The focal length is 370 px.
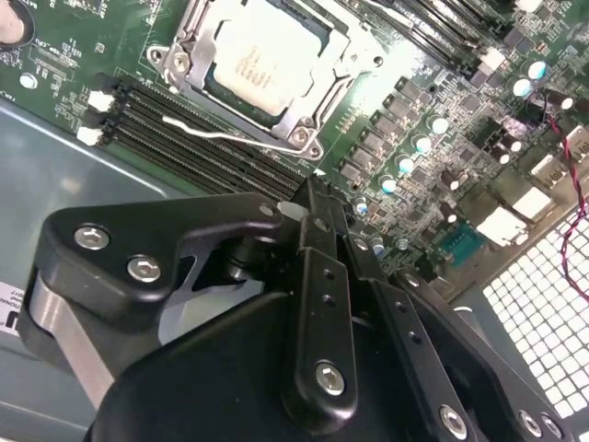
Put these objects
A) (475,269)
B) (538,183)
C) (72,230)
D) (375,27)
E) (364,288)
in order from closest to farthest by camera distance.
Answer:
1. (72,230)
2. (364,288)
3. (375,27)
4. (538,183)
5. (475,269)

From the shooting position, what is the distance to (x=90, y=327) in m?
0.066

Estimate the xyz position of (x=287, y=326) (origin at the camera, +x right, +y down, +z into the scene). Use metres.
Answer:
(-0.001, 0.022, 0.077)

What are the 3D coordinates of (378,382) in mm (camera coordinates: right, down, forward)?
(18, 34, 75)

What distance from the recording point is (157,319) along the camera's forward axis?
72 millimetres

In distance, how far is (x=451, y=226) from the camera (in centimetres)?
22.6

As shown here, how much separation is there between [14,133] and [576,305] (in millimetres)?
283

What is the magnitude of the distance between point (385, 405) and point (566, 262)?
149 mm

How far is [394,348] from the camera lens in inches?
3.10

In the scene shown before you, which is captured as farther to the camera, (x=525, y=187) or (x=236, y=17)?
(x=525, y=187)

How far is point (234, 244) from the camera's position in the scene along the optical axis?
4.15 inches

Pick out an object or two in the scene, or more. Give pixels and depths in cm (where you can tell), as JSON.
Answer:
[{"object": "thin pale wire", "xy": [231, 137]}, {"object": "cpu cover", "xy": [231, 105], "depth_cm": 18.9}]

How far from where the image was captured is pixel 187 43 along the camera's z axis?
17.1 centimetres

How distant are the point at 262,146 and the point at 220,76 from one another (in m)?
0.043

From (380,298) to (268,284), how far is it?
35 mm

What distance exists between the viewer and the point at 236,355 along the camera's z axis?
66mm

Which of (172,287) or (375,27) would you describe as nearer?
(172,287)

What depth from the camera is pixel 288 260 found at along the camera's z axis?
0.362 feet
